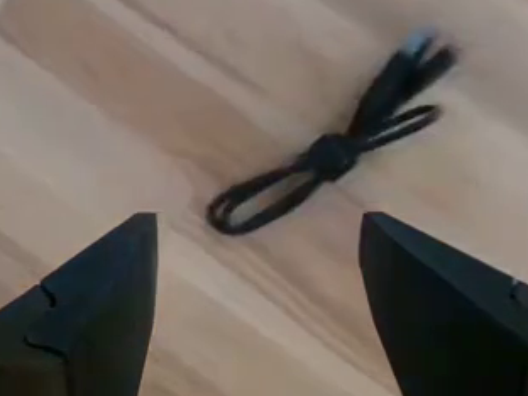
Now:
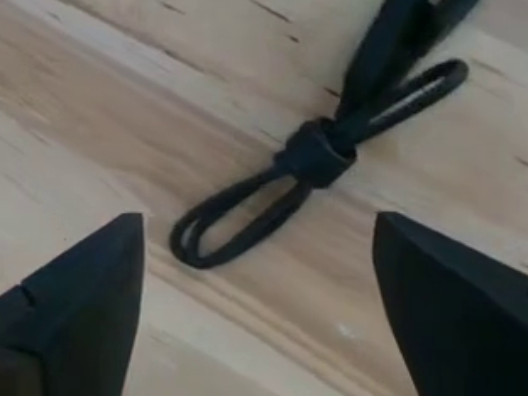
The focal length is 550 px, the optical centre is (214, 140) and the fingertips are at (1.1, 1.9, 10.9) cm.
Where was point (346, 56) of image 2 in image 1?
[355, 93]
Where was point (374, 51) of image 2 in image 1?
[379, 93]
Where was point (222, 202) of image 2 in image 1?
[251, 187]
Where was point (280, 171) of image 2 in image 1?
[299, 168]
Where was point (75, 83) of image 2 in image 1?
[150, 85]
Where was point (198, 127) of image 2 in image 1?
[241, 129]
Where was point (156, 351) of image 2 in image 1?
[182, 301]
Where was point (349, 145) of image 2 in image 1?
[353, 154]
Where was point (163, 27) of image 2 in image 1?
[227, 53]
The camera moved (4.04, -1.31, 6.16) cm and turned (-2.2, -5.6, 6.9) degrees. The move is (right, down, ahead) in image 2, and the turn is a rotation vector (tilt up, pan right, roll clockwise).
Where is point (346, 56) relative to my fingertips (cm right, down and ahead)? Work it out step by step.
Same point in image 1: (355, 93)
Lens distortion: small
Corrected for the turn = (355, 93) rotated by (2.2, 5.6, -6.9) degrees = (406, 49)
Shift in x = 406 - 346 = 60 px
Pixels from centre = 406 - 214 = 192 px
Depth = (focal length · move right - pixels from centre · move ahead) / shift = (550 · 4.04 - 192 · 6.16) / 60 = (2222 - 1182.72) / 60 = 1039.28 / 60 = 17.3 cm
Right of the camera = (x - centre x) · depth / focal length = (346 - 214) · 17.3 / 550 = 4.2 cm
Down from the camera = (y - centre y) · depth / focal length = (56 - 140) · 17.3 / 550 = -2.6 cm
Offset = (right, down, depth) - fingertips = (4.2, -2.6, 17.3) - (1.1, 1.9, 10.9) = (3.1, -4.5, 6.4) cm
Between the fingers? no
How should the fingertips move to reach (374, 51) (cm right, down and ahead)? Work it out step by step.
Same point in image 1: (379, 93)
Lens distortion: small
Corrected for the turn = (379, 93) rotated by (2.2, 5.6, -6.9) degrees = (432, 46)
Shift in x = 432 - 374 = 58 px
Pixels from centre = 432 - 214 = 218 px
Depth = (focal length · move right - pixels from centre · move ahead) / shift = (550 · 4.04 - 218 · 6.16) / 58 = (2222 - 1342.88) / 58 = 879.12 / 58 = 15.2 cm
Right of the camera = (x - centre x) · depth / focal length = (374 - 214) · 15.2 / 550 = 4.4 cm
Down from the camera = (y - centre y) · depth / focal length = (51 - 140) · 15.2 / 550 = -2.5 cm
Offset = (right, down, depth) - fingertips = (4.4, -2.5, 15.2) - (1.1, 1.9, 10.9) = (3.3, -4.4, 4.3) cm
Between the fingers? no
